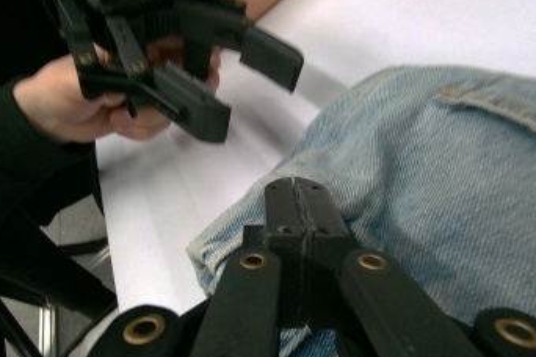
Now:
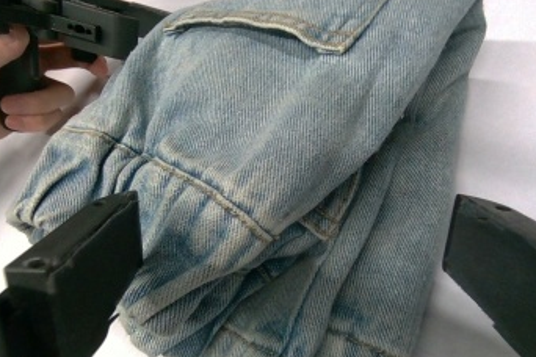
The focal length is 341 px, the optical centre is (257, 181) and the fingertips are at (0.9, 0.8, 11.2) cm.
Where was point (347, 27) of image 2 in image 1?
out of view
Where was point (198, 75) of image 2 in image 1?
[496, 203]
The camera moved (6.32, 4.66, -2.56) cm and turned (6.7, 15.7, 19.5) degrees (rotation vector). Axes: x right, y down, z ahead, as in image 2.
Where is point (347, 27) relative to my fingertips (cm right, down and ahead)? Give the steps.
In image 1: out of view, so can't triangulate
Depth by eye ≈ 12.7 cm
Right of the camera = (x − centre x) × depth ÷ focal length = (347 − 257) × 12.7 ÷ 341 = 3.4 cm
Down from the camera = (y − centre y) × depth ÷ focal length = (27 − 181) × 12.7 ÷ 341 = -5.7 cm
From the fingertips = (right, down, depth) − fingertips = (3.4, -5.7, 12.7) − (0.9, 0.8, 11.2) = (2.5, -6.5, 1.5) cm
Between the fingers? no
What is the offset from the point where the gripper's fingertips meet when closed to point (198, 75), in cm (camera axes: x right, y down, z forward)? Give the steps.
In image 1: (496, 203)
Lens distortion: small
Without the rotation = (496, 203) rotated by (-6.7, -15.7, -19.5) degrees = (379, 181)
Disparity in x = 379 − 198 = 181 px
Pixels from centre = 379 − 257 = 122 px
Depth = (focal length × move right − pixels from centre × move ahead) ÷ disparity = (341 × 6.32 − 122 × (-2.56)) ÷ 181 = (2155.12 − (-312.32)) ÷ 181 = 2467.44 ÷ 181 = 13.6 cm
Right of the camera = (x − centre x) × depth ÷ focal length = (198 − 257) × 13.6 ÷ 341 = -2.4 cm
Down from the camera = (y − centre y) × depth ÷ focal length = (75 − 181) × 13.6 ÷ 341 = -4.2 cm
From the fingertips = (right, down, depth) − fingertips = (-2.4, -4.2, 13.6) − (0.9, 0.8, 11.2) = (-3.3, -5.0, 2.4) cm
Between the fingers? no
